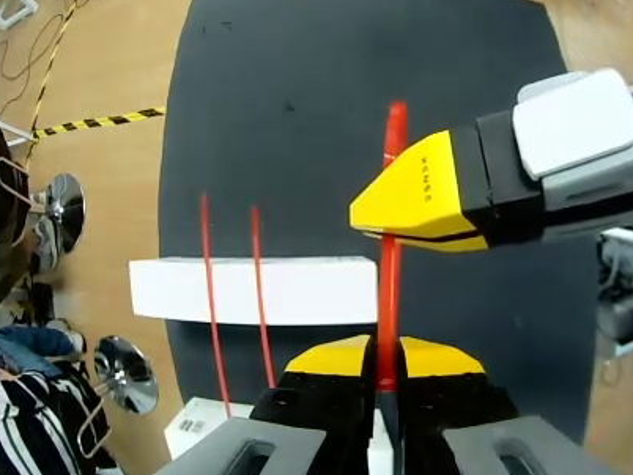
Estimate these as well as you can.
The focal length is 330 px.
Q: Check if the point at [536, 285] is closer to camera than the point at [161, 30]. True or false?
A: True
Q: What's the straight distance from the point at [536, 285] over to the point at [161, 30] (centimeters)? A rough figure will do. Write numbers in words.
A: One hundred seventy-six centimetres
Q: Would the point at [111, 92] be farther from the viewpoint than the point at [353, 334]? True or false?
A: True
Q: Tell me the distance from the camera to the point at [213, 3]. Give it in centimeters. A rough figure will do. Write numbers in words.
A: Forty-six centimetres
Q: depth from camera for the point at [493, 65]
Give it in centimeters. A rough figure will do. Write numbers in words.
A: Forty-three centimetres
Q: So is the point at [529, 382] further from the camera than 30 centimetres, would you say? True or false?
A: True
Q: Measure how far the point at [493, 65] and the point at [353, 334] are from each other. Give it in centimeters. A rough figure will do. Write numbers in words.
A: Forty-seven centimetres
